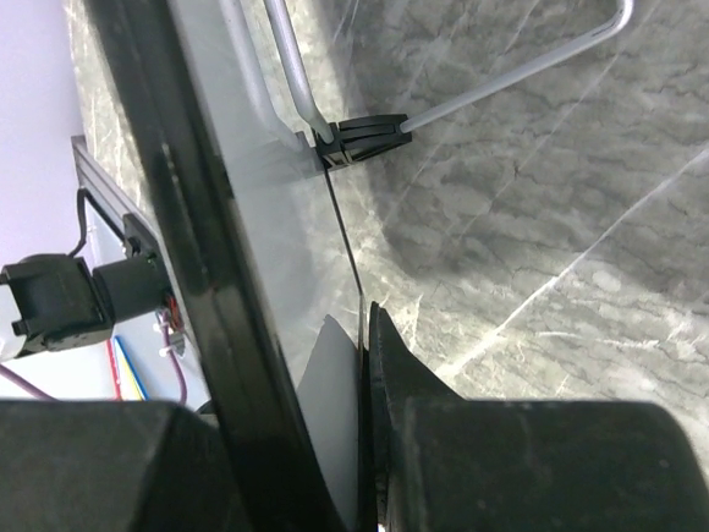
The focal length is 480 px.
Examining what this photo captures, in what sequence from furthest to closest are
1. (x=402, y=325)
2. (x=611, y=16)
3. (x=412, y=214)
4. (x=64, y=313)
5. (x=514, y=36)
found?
(x=64, y=313), (x=402, y=325), (x=412, y=214), (x=514, y=36), (x=611, y=16)

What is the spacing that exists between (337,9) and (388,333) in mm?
183

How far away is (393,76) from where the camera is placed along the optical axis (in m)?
0.22

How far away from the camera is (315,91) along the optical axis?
0.26 metres

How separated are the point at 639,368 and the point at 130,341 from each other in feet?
2.54

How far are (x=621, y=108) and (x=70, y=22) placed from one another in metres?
0.63

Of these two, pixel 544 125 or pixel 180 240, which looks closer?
pixel 180 240

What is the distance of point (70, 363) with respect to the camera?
2.834 feet

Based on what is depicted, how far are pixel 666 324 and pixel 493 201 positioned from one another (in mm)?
78

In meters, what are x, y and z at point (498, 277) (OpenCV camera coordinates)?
(0.062, 0.005, 0.206)

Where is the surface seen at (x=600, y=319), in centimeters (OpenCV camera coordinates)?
(9.2, 2.0, 17.6)

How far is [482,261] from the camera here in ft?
0.69

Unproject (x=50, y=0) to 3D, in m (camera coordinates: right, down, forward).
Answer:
(-0.366, -0.320, 0.582)

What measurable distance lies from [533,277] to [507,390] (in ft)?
0.20

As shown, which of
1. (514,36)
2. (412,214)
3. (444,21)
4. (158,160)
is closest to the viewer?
(158,160)

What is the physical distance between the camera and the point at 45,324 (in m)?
0.44

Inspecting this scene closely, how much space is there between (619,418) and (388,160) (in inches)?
8.34

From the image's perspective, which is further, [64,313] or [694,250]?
[64,313]

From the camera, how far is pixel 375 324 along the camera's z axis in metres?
0.12

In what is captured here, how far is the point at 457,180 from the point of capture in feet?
0.68

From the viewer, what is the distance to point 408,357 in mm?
100

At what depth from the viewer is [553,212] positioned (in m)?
0.18

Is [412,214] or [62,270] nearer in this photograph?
[412,214]
